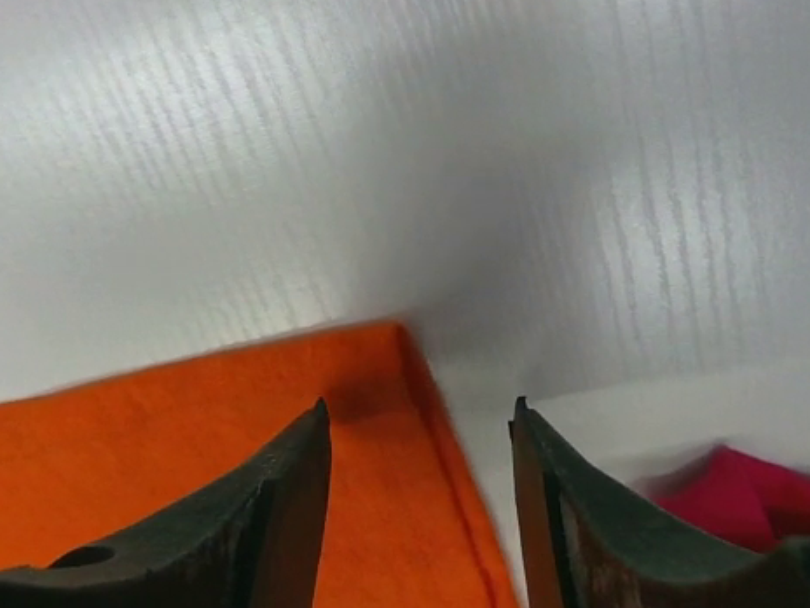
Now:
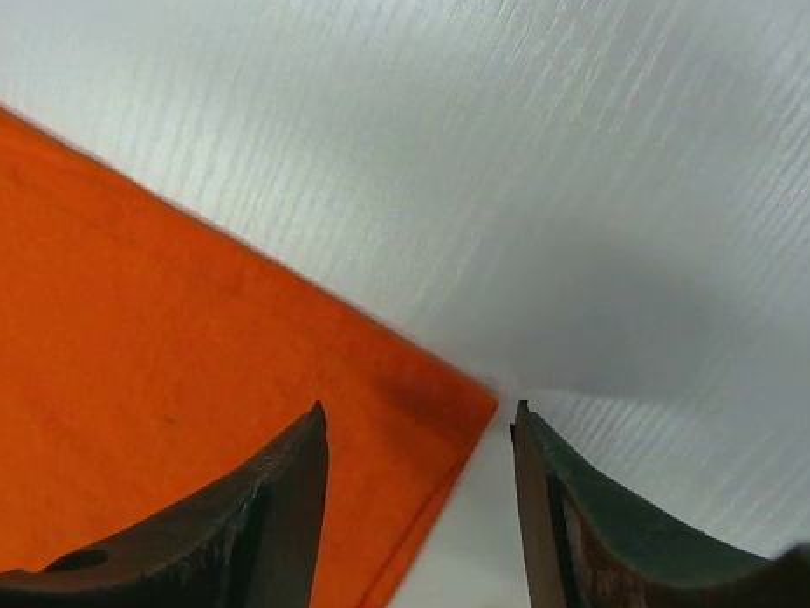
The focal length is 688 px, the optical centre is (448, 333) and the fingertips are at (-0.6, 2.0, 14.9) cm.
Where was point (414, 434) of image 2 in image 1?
[377, 422]
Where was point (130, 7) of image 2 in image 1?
out of view
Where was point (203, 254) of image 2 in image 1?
[93, 409]
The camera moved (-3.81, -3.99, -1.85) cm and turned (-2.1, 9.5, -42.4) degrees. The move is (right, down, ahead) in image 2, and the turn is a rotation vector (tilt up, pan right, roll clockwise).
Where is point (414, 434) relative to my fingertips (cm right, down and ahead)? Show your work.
Same point in image 1: (377, 422)
Lens distortion: small
Corrected for the turn = (377, 422) rotated by (2.1, -9.5, 42.4) degrees = (235, 287)
Parallax in x = 235 - 414 = -179 px
Pixels from centre = 235 - 448 = -213 px
Depth = (focal length * move right - pixels from centre * move ahead) / parallax = (688 * (-3.81) - (-213) * (-1.85)) / (-179) = (-2621.28 - 394.05) / (-179) = -3015.33 / (-179) = 16.8 cm
Right of the camera = (x - centre x) * depth / focal length = (414 - 448) * 16.8 / 688 = -0.8 cm
Down from the camera = (y - centre y) * depth / focal length = (434 - 333) * 16.8 / 688 = 2.5 cm
Offset = (right, down, depth) - fingertips = (-0.8, 2.5, 16.8) - (-0.6, 2.0, 14.9) = (-0.2, 0.5, 1.9) cm
Between the fingers? maybe
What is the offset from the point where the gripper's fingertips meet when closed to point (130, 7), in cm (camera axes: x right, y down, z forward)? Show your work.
Same point in image 1: out of view, so can't triangulate
Depth ≈ 14.9 cm
Right of the camera ≈ -7.0 cm
Down from the camera ≈ -7.2 cm
Offset = (right, down, depth) - fingertips = (-7.0, -7.2, 14.9) - (-0.6, 2.0, 14.9) = (-6.4, -9.2, 0.0) cm
Between the fingers? no
